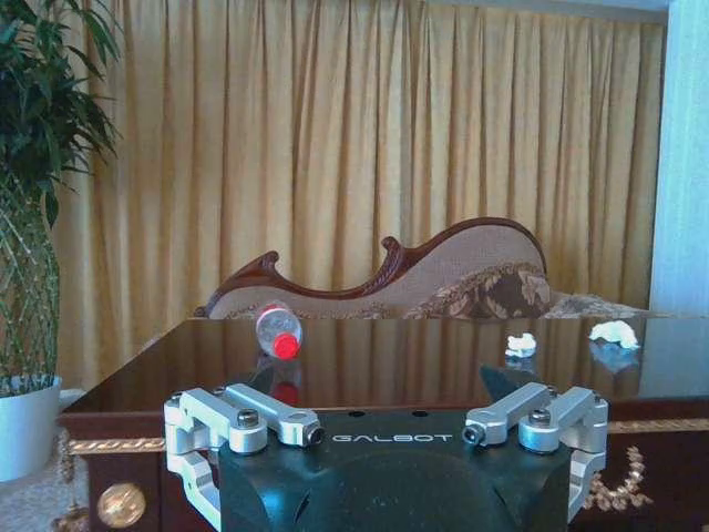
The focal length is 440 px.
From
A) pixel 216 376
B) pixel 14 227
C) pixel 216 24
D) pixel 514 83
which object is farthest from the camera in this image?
pixel 514 83

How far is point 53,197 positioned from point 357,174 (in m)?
1.505

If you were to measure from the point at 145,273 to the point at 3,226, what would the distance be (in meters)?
0.805

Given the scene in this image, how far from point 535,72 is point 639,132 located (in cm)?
80.2

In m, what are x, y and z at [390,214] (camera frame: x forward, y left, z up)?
(2.564, -0.198, 0.335)

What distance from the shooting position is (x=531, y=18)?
2.653m

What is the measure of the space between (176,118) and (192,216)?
1.785ft

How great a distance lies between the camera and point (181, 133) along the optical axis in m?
2.401

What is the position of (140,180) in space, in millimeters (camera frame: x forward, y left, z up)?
(2391, 1194, 504)

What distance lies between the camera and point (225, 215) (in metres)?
2.480

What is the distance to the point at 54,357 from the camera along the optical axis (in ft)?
6.074

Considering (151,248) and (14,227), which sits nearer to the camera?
(14,227)

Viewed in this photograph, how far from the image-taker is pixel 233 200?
8.134 ft

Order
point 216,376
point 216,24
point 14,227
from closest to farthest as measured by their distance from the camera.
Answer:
point 216,376 → point 14,227 → point 216,24

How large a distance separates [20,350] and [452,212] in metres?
2.283

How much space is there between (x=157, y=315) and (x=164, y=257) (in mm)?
332

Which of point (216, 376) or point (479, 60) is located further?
point (479, 60)

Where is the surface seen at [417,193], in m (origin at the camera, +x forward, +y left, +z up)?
(2.644, -0.365, 0.473)

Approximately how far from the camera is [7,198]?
168.0 cm

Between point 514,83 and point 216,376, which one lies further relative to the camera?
point 514,83

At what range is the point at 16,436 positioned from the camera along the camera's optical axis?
5.547 feet

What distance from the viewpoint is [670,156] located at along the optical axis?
2.309 meters

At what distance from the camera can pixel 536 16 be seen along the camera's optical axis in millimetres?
2657
